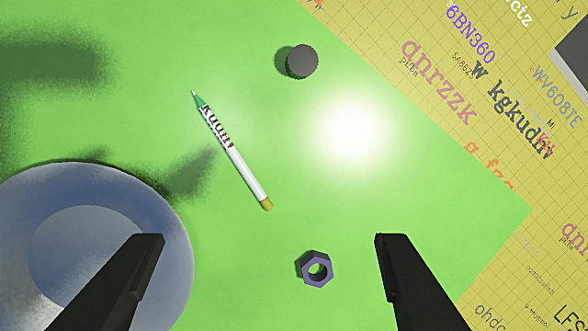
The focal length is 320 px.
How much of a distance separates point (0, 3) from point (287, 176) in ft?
0.774

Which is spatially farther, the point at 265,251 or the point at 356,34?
the point at 265,251

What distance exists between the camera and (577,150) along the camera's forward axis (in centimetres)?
29.2

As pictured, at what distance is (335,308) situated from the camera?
11.40 inches

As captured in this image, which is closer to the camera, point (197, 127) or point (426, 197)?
point (197, 127)

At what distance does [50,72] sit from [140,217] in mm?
123

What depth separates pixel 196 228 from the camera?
0.858 feet

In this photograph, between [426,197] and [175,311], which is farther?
[426,197]

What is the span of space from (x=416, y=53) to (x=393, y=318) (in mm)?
239

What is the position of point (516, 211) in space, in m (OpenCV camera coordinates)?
(0.207, 0.042, 0.295)

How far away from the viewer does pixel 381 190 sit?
0.904ft

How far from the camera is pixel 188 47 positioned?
23.8 cm

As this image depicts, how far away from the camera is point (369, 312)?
29.4 cm

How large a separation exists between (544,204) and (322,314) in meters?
0.232

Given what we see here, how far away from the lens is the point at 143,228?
0.251 metres

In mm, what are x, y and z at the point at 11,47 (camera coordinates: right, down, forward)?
(-200, -83, 224)

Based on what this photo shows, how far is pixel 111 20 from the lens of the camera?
0.229 metres
